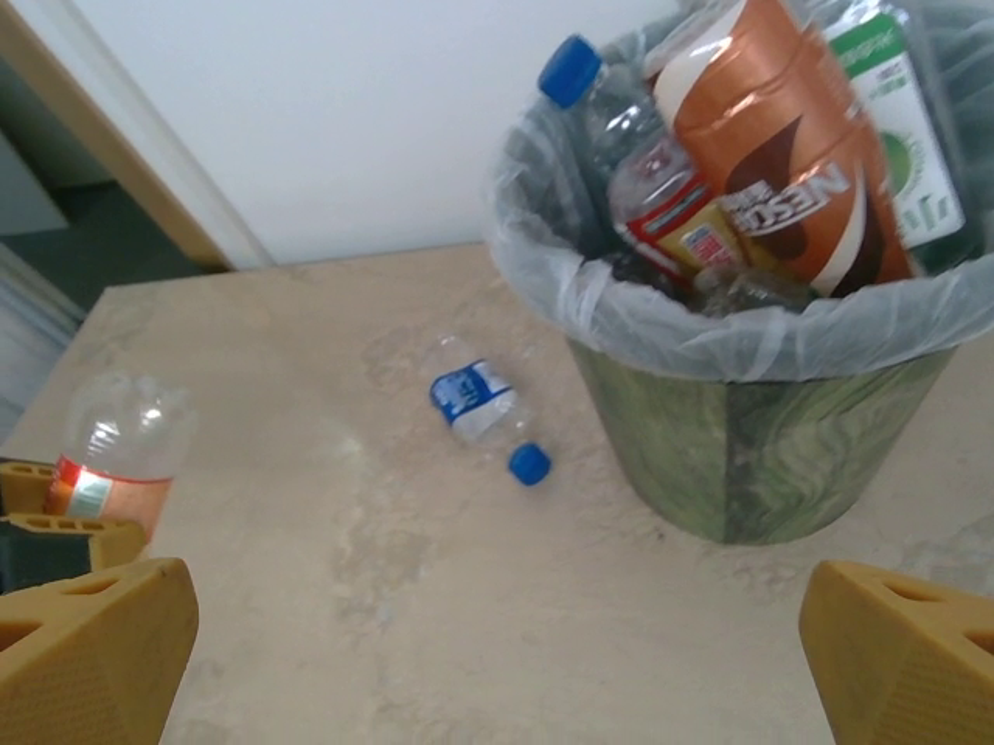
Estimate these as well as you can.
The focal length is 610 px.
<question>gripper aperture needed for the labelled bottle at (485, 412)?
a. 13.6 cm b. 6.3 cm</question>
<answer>b.</answer>
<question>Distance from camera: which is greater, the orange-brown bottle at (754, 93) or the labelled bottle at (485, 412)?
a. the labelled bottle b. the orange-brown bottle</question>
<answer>a.</answer>
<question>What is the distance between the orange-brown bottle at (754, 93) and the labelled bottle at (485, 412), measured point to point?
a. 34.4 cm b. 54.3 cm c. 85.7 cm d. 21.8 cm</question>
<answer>a.</answer>
